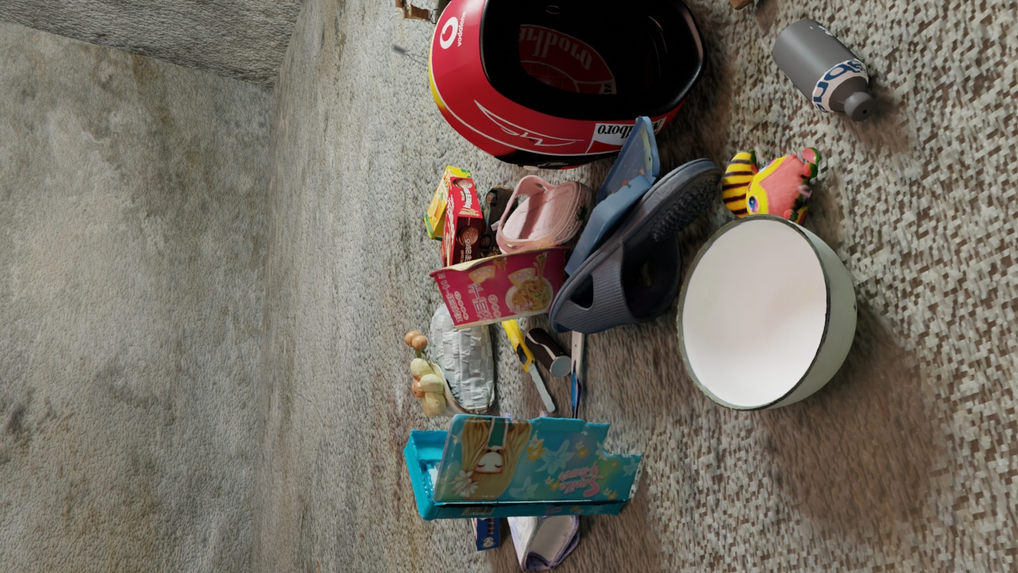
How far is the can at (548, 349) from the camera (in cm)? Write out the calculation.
Endpoints: (527, 332), (570, 373)
True span: about 7.4 cm
Span in pixels = sqrt((570 - 527)^2 + (373 - 332)^2) = 59 px
Focal length: about 730 px
Depth = focal length * true span / span in pixels = 730 * 7.4 / 59 = 91.6 cm
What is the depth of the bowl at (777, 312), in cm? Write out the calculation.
Endpoints: (765, 215), (765, 408)
True span: about 15.4 cm
Span in pixels = 408 - 215 = 193 px
Depth = focal length * true span / span in pixels = 730 * 15.4 / 193 = 58.2 cm
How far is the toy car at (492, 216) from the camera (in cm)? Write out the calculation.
Endpoints: (499, 185), (484, 256)
True span: about 10.7 cm
Span in pixels = sqrt((499 - 484)^2 + (256 - 185)^2) = 73 px
Depth = focal length * true span / span in pixels = 730 * 10.7 / 73 = 107.0 cm
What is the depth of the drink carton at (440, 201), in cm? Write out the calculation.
Endpoints: (464, 169), (430, 238)
True span: about 13.2 cm
Span in pixels = sqrt((464 - 430)^2 + (238 - 169)^2) = 77 px
Depth = focal length * true span / span in pixels = 730 * 13.2 / 77 = 125.1 cm
